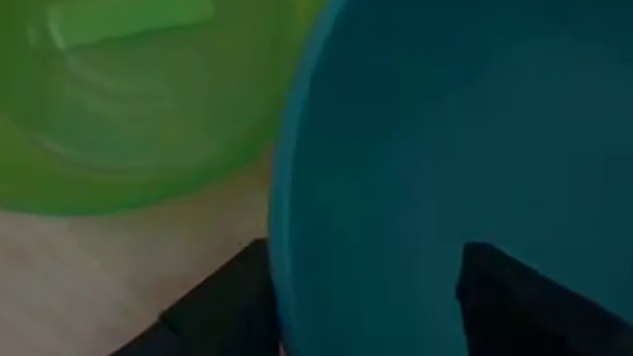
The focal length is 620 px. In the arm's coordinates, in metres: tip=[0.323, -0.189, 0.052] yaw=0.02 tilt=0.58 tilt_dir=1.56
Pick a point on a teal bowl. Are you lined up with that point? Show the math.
Teal bowl: at (584, 106)
Going straight down, the gripper lands at: (357, 272)
Offset right in the image ~ 0.060 m
Offset up in the image ~ 0.042 m
Image right, in the arm's axes = (cos(yaw), sin(yaw)) = (cos(0.02), sin(0.02)) = (1.000, 0.020)
Image up, in the arm's axes = (-sin(yaw), cos(yaw)) = (-0.020, 1.000)
Move = offset right * image right + offset up * image up = 0.060 * (1.000, 0.020) + 0.042 * (-0.020, 1.000) = (0.059, 0.043) m
Target = tip + move = (0.323, -0.189) + (0.059, 0.043) = (0.382, -0.146) m
Length of the move = sqrt(0.059**2 + 0.043**2) = 0.073 m
Lined up (within 0.02 m)? 0.073 >= 0.02, so no
